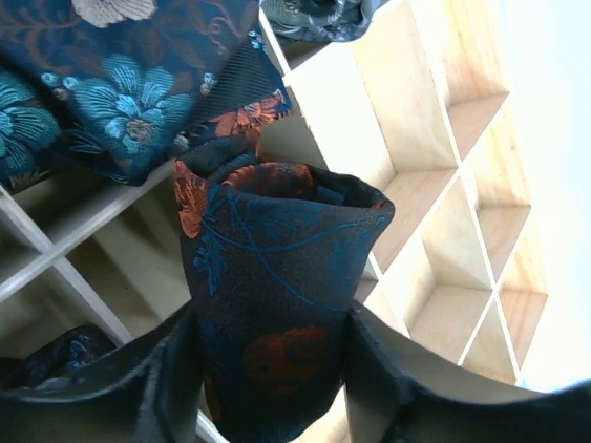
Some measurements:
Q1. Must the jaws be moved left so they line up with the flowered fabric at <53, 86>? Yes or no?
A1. yes

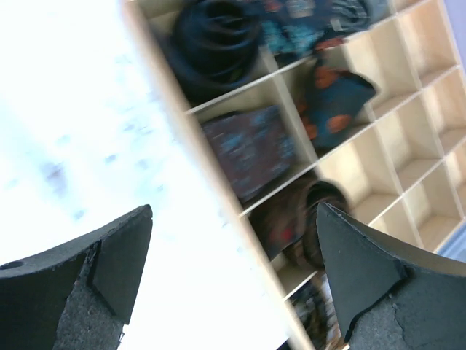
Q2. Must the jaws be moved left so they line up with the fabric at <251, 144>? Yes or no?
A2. no

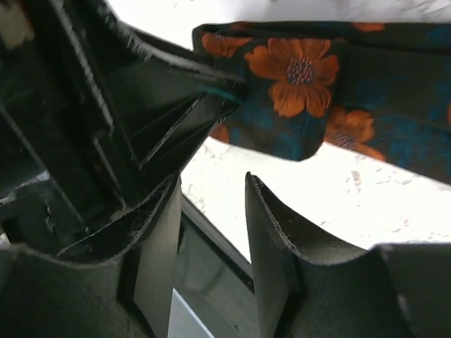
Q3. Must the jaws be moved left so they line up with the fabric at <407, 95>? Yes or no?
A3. no

